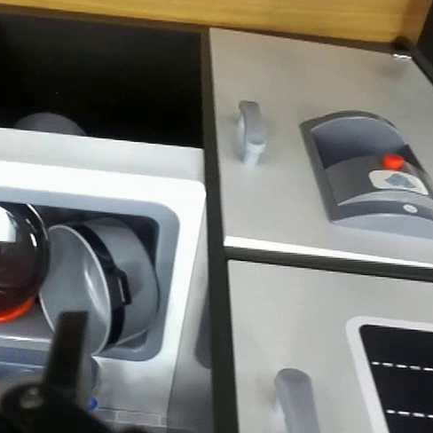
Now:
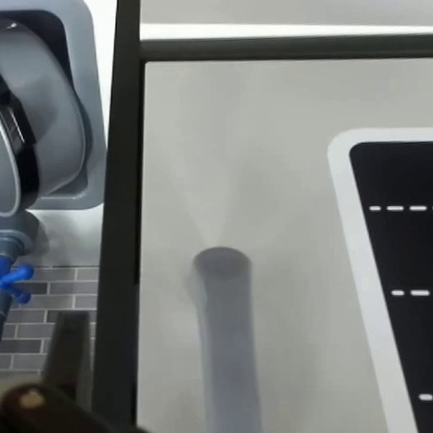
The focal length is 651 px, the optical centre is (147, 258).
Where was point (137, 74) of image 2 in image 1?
[223, 266]
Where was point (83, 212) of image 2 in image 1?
[136, 363]
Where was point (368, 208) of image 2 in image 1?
[371, 362]
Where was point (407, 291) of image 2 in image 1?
[396, 411]
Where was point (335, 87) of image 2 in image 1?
[348, 290]
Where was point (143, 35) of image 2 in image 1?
[225, 243]
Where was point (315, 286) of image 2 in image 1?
[342, 403]
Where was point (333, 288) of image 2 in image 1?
[352, 405]
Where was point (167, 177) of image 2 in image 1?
[247, 330]
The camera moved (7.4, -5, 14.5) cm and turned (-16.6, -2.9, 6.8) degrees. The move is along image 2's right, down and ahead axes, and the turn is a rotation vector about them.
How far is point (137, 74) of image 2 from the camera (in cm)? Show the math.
In image 1: (223, 266)
Lens distortion: small
With the camera's turn undone = (223, 266) rotated by (16.6, 2.9, -6.8) degrees = (250, 61)
Parallax in x = 250 - 137 = 113 px
Pixels from centre = 250 - 147 = 103 px
Depth = (focal length * move right - pixels from centre * move ahead) / parallax = (651 * 7.4 - 103 * 14.5) / 113 = (4817.4 - 1493.5) / 113 = 3323.9 / 113 = 29.4 cm
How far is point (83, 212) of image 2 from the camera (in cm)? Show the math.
In image 1: (136, 363)
Lens distortion: small
With the camera's turn undone = (136, 363) rotated by (16.6, 2.9, -6.8) degrees = (170, 172)
Parallax in x = 170 - 83 = 87 px
Pixels from centre = 170 - 147 = 23 px
Depth = (focal length * move right - pixels from centre * move ahead) / parallax = (651 * 7.4 - 23 * 14.5) / 87 = (4817.4 - 333.5) / 87 = 4483.9 / 87 = 51.5 cm
